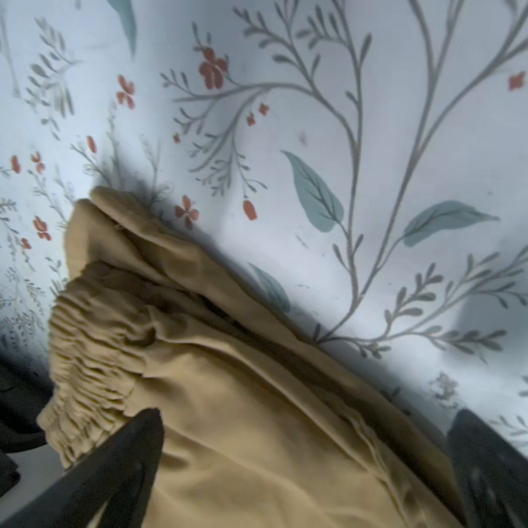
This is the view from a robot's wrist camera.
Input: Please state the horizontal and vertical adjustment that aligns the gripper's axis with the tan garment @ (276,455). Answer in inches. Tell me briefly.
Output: You'd move 0.5 in to the left and 1.4 in down.
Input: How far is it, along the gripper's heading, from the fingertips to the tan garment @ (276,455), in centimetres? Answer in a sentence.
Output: In the pointing direction, the distance still to close between the jaws and the tan garment @ (276,455) is 1.3 cm.
